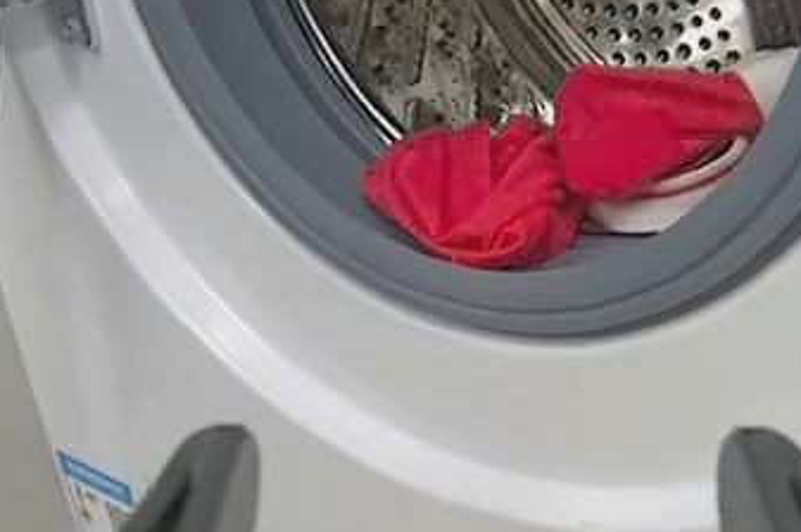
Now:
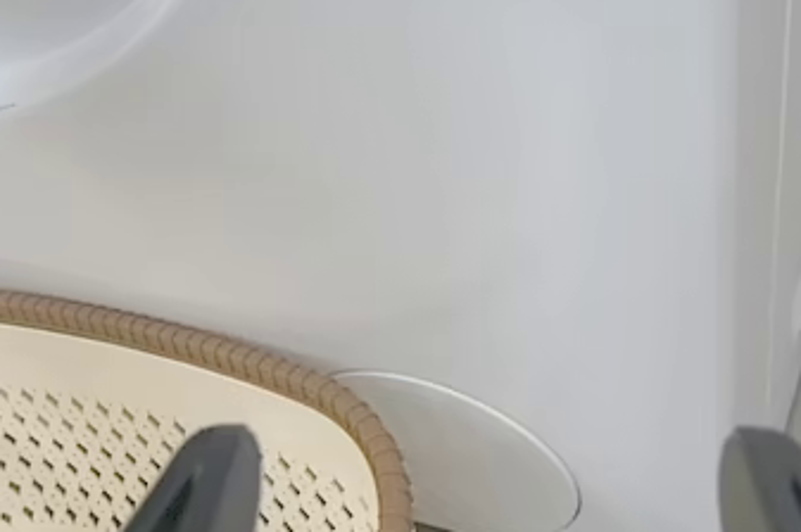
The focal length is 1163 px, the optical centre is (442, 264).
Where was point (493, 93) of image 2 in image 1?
out of view
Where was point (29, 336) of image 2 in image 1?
out of view
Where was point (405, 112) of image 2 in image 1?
out of view
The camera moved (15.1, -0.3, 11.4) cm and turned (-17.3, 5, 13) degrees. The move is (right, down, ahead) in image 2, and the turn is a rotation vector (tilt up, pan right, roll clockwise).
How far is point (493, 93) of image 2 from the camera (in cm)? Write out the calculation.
Match in image 1: out of view, so can't triangulate
Estimated depth ≈ 26.1 cm
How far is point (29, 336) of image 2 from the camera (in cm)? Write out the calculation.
Match in image 1: out of view, so can't triangulate
Estimated depth ≈ 43.1 cm
